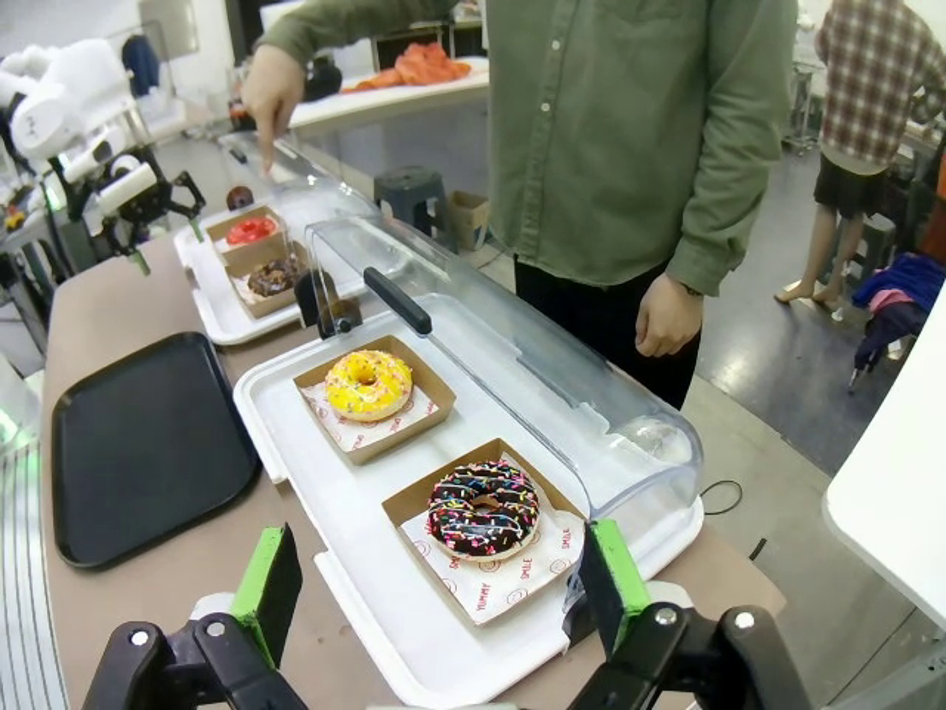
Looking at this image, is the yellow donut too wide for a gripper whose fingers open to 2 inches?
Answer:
Yes.
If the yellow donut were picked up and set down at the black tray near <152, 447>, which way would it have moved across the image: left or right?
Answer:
left
